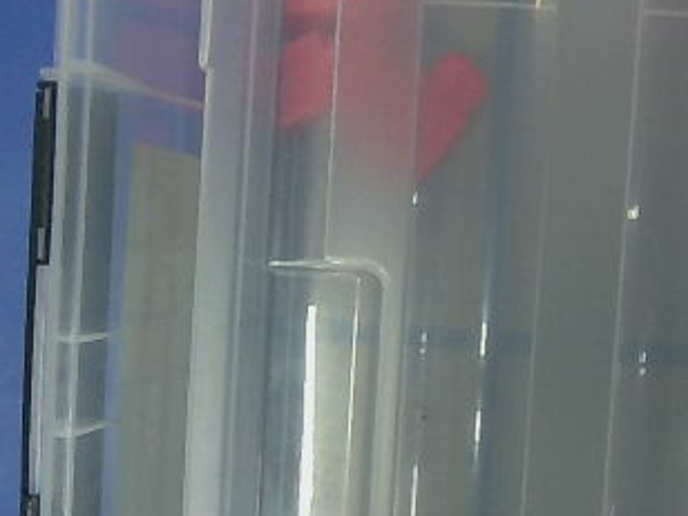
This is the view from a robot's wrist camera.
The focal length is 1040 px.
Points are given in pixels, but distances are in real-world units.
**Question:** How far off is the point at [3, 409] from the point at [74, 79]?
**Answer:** 0.233 m

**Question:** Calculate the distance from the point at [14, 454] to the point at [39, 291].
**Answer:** 0.201 m

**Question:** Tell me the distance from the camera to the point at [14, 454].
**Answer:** 0.488 m

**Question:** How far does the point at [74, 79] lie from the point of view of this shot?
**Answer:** 0.306 m

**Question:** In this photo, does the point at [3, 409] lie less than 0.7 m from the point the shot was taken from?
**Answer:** Yes

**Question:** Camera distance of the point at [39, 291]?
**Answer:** 0.315 m

